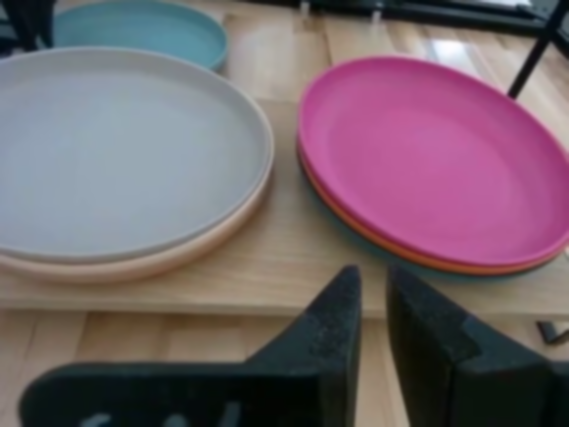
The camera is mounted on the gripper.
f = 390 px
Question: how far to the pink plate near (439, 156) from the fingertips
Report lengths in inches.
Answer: ~8.0 inches

